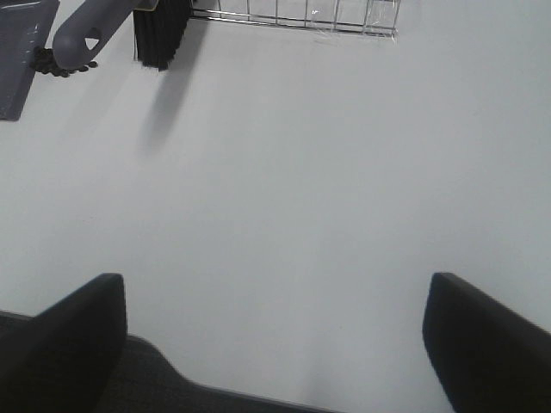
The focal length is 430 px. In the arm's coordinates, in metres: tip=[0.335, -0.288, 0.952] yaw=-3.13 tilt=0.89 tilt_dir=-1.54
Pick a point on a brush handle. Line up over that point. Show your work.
Brush handle: pixel (90, 30)
Going straight down, the gripper lands at: (272, 390)
Offset right in the picture ~ -0.143 m
Offset up in the picture ~ 0.249 m
Picture right, in the arm's axes = (cos(yaw), sin(yaw)) = (cos(-3.13), sin(-3.13)) = (-1.000, -0.012)
Picture up, in the arm's axes = (-sin(yaw), cos(yaw)) = (0.012, -1.000)
Move = offset right * picture right + offset up * picture up = -0.143 * (-1.000, -0.012) + 0.249 * (0.012, -1.000) = (0.146, -0.247) m
Target = tip + move = (0.335, -0.288) + (0.146, -0.247) = (0.481, -0.535) m
Distance to move = sqrt(0.146**2 + (-0.247)**2) = 0.287 m
Lined up already (within 0.02 m)? 0.287 >= 0.02, so no
